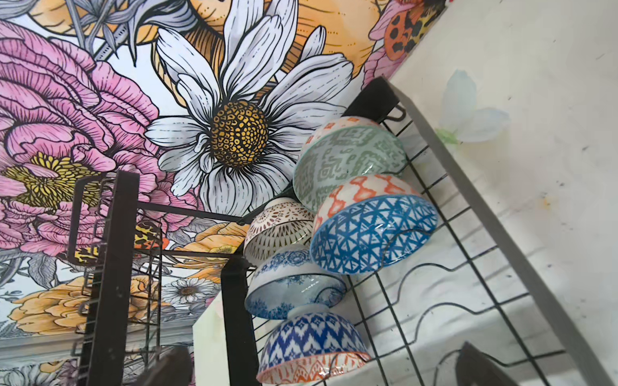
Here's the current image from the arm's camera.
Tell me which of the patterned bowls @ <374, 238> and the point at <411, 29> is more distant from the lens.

the point at <411, 29>

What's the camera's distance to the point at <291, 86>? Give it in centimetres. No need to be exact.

34 cm

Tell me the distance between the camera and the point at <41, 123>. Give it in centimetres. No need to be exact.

29 cm

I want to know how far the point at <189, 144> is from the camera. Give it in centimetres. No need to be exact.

36 cm

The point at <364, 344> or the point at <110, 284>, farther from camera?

the point at <364, 344>

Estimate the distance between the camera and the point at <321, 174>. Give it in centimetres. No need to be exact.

33 cm

